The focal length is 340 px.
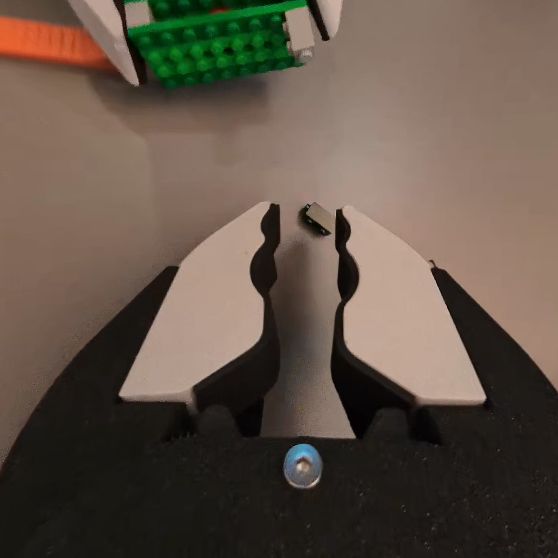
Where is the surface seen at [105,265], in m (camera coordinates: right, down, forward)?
(-0.073, -0.008, 0.151)

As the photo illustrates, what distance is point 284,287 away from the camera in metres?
0.162

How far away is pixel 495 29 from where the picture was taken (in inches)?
7.23

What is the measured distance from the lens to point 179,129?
155 mm

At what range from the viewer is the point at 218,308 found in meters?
0.084

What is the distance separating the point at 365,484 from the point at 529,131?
0.232 m

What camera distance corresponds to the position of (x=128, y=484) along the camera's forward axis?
0.054 metres

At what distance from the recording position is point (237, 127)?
6.26 inches

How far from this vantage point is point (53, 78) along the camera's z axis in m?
0.147

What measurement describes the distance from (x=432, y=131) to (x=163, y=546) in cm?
20.2

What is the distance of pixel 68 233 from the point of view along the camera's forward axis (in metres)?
0.148

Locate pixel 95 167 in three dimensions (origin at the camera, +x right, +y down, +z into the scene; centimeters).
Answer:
(-8.0, -5.1, 15.0)

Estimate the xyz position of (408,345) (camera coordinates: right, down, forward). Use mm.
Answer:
(28, 13, 73)

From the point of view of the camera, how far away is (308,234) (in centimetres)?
16.4
